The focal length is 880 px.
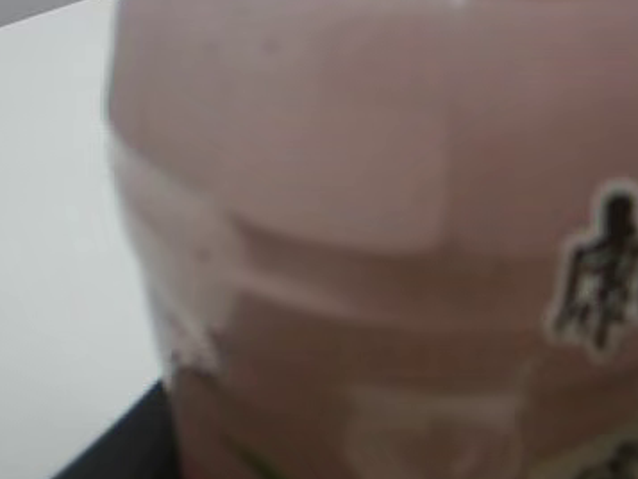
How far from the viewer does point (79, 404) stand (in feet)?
0.833

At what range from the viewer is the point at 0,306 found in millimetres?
285

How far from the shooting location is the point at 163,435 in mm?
97

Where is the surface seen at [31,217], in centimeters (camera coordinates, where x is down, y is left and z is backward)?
(-0.9, 10.1, -32.2)

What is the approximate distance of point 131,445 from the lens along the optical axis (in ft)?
0.311

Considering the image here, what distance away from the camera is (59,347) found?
0.271 metres

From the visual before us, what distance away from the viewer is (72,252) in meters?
0.307

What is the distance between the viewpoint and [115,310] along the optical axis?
0.283 metres

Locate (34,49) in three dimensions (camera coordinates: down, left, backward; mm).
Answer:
(-93, 137, -436)

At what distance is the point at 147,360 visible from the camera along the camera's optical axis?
267 millimetres

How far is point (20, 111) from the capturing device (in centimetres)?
38.5

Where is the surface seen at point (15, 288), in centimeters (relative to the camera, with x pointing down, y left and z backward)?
(1.5, 9.5, -29.2)
